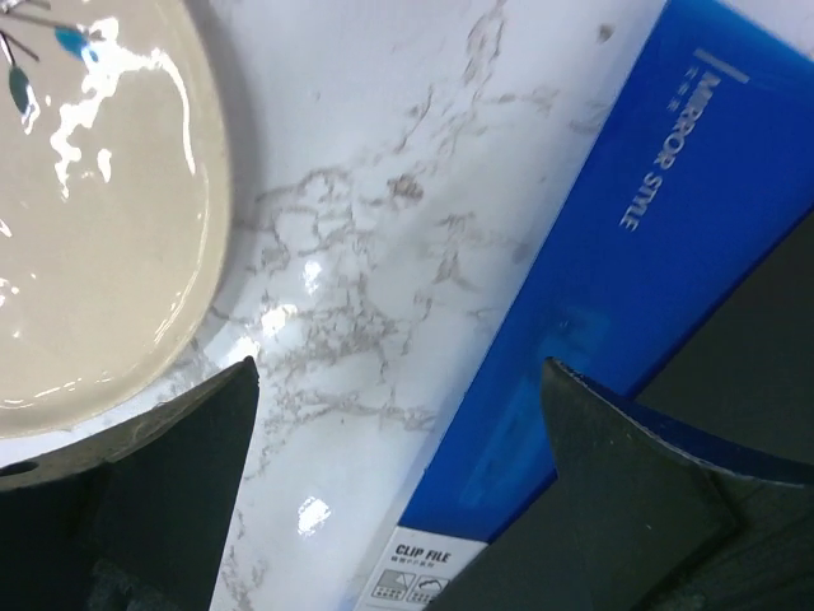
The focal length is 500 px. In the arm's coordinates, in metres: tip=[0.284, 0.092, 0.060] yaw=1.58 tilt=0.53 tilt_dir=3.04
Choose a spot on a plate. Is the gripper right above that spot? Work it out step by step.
Plate: pixel (117, 181)
Going straight down, the gripper lands at: (391, 318)
Offset right in the image ≈ -0.093 m
Offset up in the image ≈ 0.055 m
Image right, in the arm's axes = (cos(yaw), sin(yaw)) = (cos(1.58), sin(1.58)) = (-0.009, 1.000)
Image up, in the arm's axes = (-sin(yaw), cos(yaw)) = (-1.000, -0.009)
Move = offset right × image right + offset up × image up = -0.093 × (-0.009, 1.000) + 0.055 × (-1.000, -0.009) = (-0.054, -0.093) m
Goal = tip + move = (0.284, 0.092) + (-0.054, -0.093) = (0.230, -0.001) m
Distance to move = √((-0.054)² + (-0.093)²) = 0.108 m
Lined up (within 0.02 m)? 0.108 ≥ 0.02, so no
